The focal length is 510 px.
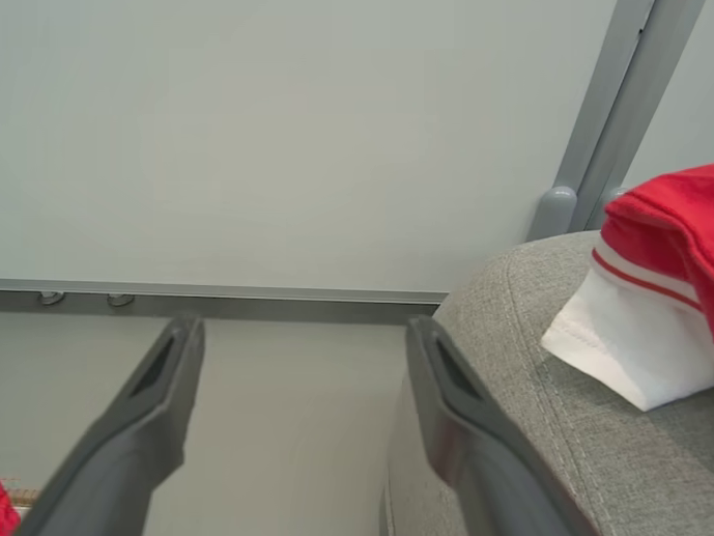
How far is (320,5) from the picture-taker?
0.46 meters

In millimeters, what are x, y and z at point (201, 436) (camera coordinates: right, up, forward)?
(-175, -193, 553)

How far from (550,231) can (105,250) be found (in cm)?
52.9

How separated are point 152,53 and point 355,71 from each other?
19.5 cm

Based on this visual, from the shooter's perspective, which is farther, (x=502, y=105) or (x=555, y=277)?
(x=502, y=105)

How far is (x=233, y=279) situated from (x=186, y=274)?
0.06 meters

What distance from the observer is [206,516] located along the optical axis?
1.580ft

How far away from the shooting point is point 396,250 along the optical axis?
0.63 metres

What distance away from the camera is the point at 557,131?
54.9cm

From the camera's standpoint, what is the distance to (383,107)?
0.52 meters

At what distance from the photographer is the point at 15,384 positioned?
1.903 feet

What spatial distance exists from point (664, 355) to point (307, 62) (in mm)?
393

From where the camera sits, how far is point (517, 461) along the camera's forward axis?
0.244 ft

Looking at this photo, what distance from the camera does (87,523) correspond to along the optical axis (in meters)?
0.06

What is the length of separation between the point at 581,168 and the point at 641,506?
0.45 m

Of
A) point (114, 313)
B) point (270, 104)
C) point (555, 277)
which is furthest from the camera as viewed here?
point (114, 313)

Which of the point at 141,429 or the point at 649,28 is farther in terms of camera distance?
the point at 649,28

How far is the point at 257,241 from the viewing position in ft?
1.99

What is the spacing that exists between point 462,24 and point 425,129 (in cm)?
10.0

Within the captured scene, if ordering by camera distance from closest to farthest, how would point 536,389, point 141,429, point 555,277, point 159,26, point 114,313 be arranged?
point 141,429 → point 536,389 → point 555,277 → point 159,26 → point 114,313

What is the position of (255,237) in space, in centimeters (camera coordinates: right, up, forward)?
(-12.2, 3.6, 60.3)

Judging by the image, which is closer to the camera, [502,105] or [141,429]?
[141,429]

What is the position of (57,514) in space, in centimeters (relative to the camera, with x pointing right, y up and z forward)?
(-3.8, -3.2, 5.9)
